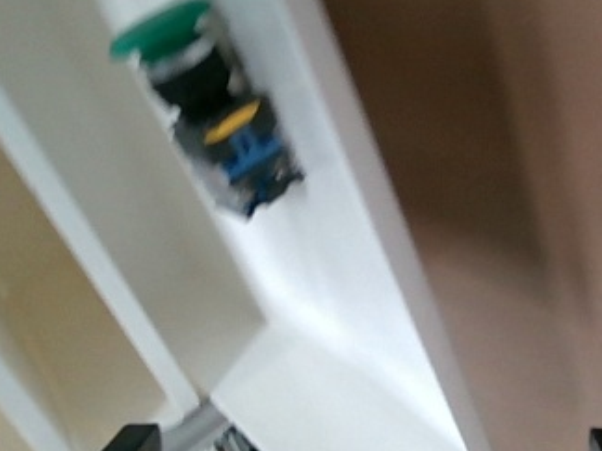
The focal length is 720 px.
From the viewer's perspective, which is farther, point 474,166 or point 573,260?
point 474,166

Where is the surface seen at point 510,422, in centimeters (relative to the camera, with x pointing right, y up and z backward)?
(13.2, -12.5, -44.5)

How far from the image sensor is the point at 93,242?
1.207 feet

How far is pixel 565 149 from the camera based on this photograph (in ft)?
0.866

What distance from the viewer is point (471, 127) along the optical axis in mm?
311

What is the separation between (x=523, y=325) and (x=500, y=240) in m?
0.056

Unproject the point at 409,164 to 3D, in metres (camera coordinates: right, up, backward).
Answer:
(0.058, 0.033, -0.377)

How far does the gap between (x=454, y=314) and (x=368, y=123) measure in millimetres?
128

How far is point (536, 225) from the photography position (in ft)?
1.008

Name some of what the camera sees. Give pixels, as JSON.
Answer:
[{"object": "drawer", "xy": [359, 297]}, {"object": "button", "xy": [203, 104]}]

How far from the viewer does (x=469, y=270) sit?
383 mm

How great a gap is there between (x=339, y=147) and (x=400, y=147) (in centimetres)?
14.8

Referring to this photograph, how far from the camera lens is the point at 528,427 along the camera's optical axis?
0.424 metres

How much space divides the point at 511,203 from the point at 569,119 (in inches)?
2.67

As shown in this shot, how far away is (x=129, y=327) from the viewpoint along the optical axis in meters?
0.391

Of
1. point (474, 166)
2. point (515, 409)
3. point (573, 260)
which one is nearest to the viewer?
point (573, 260)

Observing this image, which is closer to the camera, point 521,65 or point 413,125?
point 521,65

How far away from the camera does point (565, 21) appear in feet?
0.755
